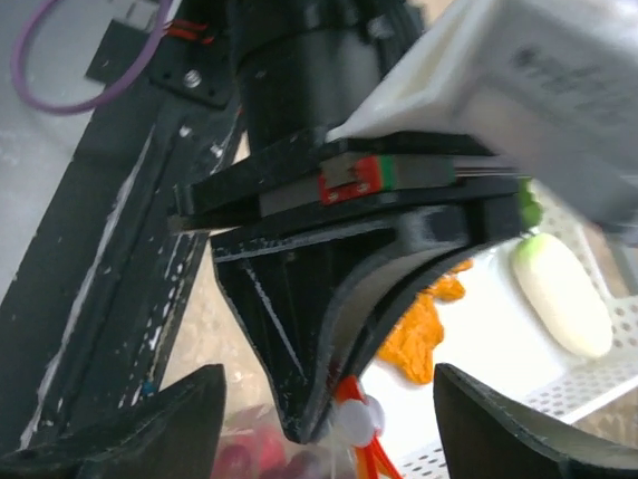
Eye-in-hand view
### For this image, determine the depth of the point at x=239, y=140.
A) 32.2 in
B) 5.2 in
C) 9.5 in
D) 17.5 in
D) 17.5 in

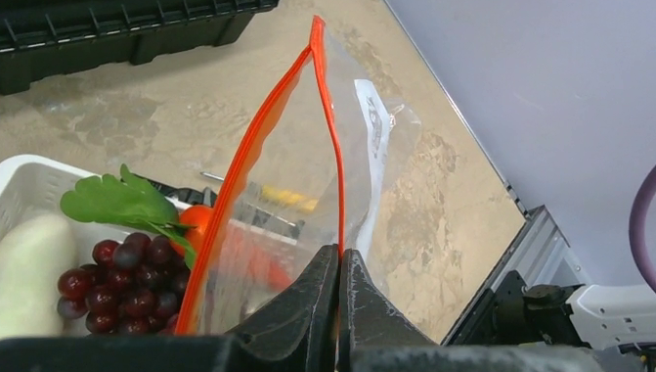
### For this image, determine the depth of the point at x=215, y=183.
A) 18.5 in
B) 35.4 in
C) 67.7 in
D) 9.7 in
A) 18.5 in

